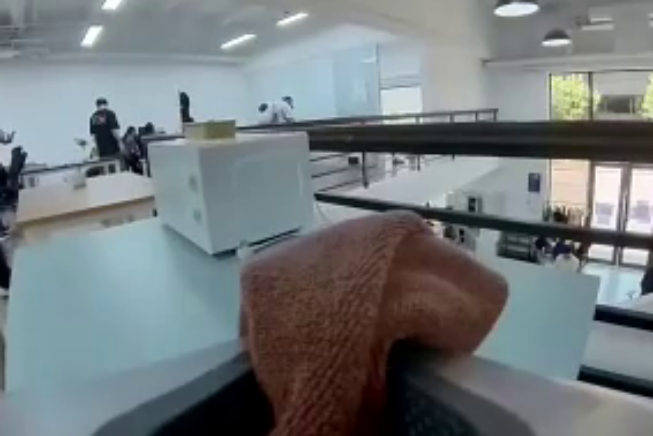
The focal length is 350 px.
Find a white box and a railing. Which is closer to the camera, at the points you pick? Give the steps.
White box: at (234, 192), depth ~ 76.8 cm
Railing: at (587, 139), depth ~ 58.8 cm
Compare the depths: 58.8 < 76.8
Answer: railing
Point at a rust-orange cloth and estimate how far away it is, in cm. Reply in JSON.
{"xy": [326, 303], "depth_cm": 8.4}
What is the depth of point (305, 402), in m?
0.07
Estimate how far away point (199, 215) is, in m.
0.76
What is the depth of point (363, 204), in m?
1.07
